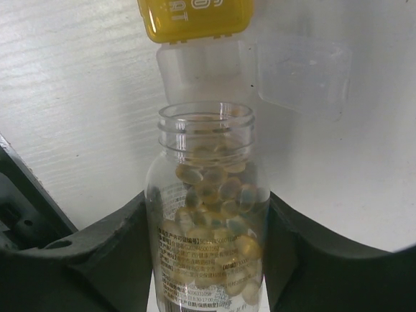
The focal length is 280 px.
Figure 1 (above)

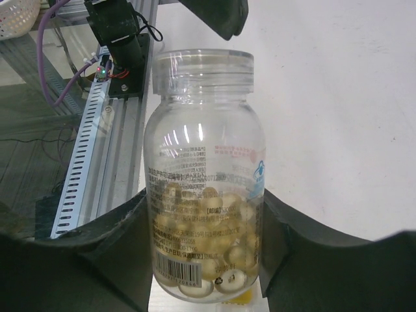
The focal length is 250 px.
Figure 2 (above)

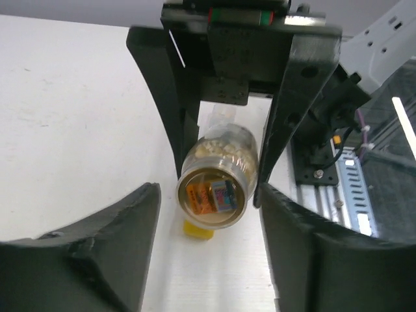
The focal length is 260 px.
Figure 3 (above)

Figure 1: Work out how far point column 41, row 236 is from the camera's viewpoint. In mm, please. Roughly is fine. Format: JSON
{"estimate_mm": 216}
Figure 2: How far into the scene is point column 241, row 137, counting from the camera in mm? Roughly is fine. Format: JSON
{"estimate_mm": 91}
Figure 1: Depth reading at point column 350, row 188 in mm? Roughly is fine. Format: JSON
{"estimate_mm": 180}
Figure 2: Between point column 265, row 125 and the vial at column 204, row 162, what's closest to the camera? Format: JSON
{"estimate": "vial at column 204, row 162"}
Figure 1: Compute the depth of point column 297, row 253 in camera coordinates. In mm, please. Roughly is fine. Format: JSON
{"estimate_mm": 78}
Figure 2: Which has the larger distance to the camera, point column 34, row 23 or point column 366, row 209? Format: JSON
{"estimate": "point column 34, row 23"}
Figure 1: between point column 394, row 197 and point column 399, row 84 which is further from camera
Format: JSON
{"estimate": "point column 394, row 197"}
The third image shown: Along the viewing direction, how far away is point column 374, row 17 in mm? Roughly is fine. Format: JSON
{"estimate_mm": 566}
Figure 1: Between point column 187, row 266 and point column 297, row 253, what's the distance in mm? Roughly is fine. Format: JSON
{"estimate_mm": 42}
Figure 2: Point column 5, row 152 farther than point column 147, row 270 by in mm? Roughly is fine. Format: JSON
{"estimate_mm": 1024}
